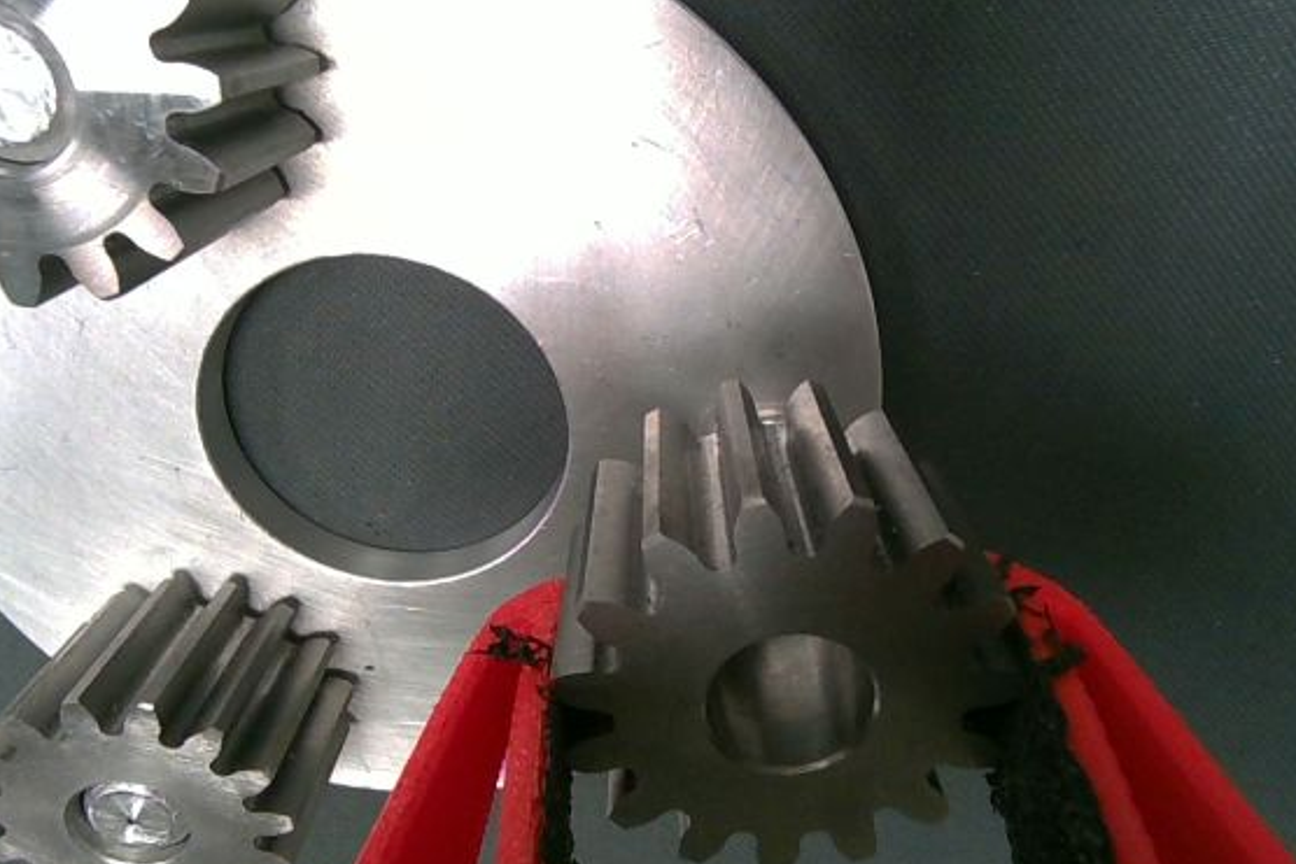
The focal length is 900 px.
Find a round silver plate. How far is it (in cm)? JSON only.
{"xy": [544, 136], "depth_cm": 11.0}
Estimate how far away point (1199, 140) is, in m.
0.12
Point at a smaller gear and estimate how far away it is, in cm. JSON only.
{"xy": [157, 769], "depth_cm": 11.3}
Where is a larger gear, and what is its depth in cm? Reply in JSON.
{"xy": [721, 606], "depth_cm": 7.4}
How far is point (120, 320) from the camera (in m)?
0.12
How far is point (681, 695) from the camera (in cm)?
7.7
